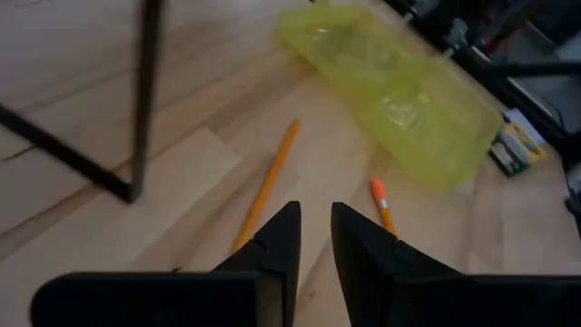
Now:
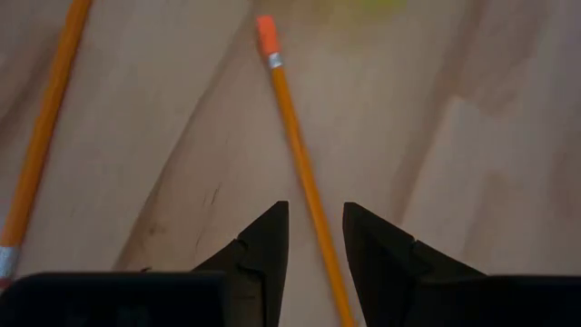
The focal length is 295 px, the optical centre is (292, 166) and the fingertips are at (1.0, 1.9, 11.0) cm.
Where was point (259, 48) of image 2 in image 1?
[372, 195]
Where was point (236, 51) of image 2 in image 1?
[359, 193]
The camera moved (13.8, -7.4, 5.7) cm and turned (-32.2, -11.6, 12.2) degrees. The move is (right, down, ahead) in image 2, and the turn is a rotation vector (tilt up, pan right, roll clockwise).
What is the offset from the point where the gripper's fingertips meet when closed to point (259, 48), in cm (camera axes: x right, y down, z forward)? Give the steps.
In image 1: (372, 195)
Lens distortion: small
With the camera's turn undone = (372, 195) rotated by (32.2, 11.6, -12.2) degrees = (444, -17)
Disparity in x = 444 - 259 = 185 px
Pixels from centre = 444 - 292 = 152 px
Depth = (focal length * move right - pixels from centre * move ahead) / disparity = (295 * 13.8 - 152 * 5.7) / 185 = (4071 - 866.4) / 185 = 3204.6 / 185 = 17.3 cm
Right of the camera = (x - centre x) * depth / focal length = (259 - 292) * 17.3 / 295 = -1.9 cm
Down from the camera = (y - centre y) * depth / focal length = (48 - 166) * 17.3 / 295 = -6.9 cm
Offset = (right, down, depth) - fingertips = (-1.9, -6.9, 17.3) - (1.0, 1.9, 11.0) = (-2.9, -8.8, 6.3) cm
Between the fingers? no
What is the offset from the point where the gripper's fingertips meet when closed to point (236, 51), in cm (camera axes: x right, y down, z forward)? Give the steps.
In image 1: (359, 193)
Lens distortion: small
With the camera's turn undone = (359, 193) rotated by (32.2, 11.6, -12.2) degrees = (426, -16)
Disparity in x = 426 - 236 = 190 px
Pixels from centre = 426 - 292 = 134 px
Depth = (focal length * move right - pixels from centre * move ahead) / disparity = (295 * 13.8 - 134 * 5.7) / 190 = (4071 - 763.8) / 190 = 3307.2 / 190 = 17.4 cm
Right of the camera = (x - centre x) * depth / focal length = (236 - 292) * 17.4 / 295 = -3.3 cm
Down from the camera = (y - centre y) * depth / focal length = (51 - 166) * 17.4 / 295 = -6.8 cm
Offset = (right, down, depth) - fingertips = (-3.3, -6.8, 17.4) - (1.0, 1.9, 11.0) = (-4.3, -8.7, 6.4) cm
Between the fingers? no
